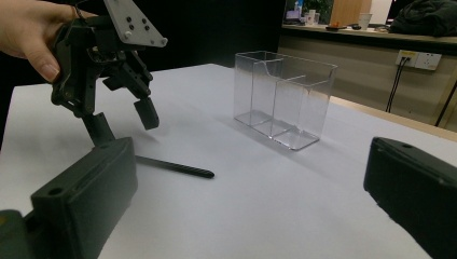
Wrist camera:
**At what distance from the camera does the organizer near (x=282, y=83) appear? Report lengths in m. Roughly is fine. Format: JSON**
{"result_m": 0.28}

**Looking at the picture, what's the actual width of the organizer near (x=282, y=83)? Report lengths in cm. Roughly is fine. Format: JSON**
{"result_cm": 13}

